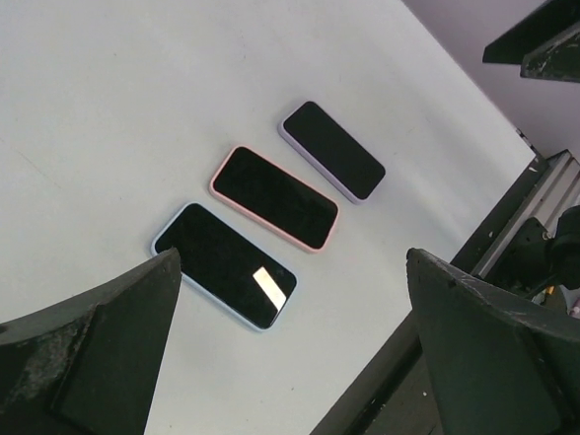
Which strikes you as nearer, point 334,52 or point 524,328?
point 524,328

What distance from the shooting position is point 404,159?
56.1 cm

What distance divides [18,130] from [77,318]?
39.3 cm

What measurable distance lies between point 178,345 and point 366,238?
25.5 centimetres

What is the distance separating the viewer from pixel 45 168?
1.262ft

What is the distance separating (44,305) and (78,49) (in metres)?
0.289

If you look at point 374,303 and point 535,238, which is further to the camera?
point 535,238

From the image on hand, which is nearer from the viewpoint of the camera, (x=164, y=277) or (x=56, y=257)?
(x=164, y=277)

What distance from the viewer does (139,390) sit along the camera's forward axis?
0.370 ft

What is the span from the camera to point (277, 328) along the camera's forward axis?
408mm

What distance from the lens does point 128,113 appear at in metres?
0.436

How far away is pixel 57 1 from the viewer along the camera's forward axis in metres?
0.454

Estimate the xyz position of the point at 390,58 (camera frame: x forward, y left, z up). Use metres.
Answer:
(0.630, -0.166, 0.263)

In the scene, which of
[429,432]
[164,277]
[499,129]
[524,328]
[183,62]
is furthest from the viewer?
[499,129]

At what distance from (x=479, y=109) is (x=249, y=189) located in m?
0.472

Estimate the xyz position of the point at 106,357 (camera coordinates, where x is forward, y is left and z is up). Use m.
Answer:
(0.093, 0.044, -0.034)

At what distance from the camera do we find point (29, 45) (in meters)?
0.423

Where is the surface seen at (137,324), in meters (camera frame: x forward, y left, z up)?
(0.112, 0.044, -0.031)

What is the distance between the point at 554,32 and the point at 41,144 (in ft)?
1.599

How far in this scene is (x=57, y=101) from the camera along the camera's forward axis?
41.3 centimetres

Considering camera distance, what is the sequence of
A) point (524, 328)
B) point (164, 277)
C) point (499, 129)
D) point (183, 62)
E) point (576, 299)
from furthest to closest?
point (499, 129) > point (576, 299) > point (183, 62) > point (164, 277) > point (524, 328)

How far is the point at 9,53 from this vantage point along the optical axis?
41.2 centimetres

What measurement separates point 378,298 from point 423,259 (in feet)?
1.144
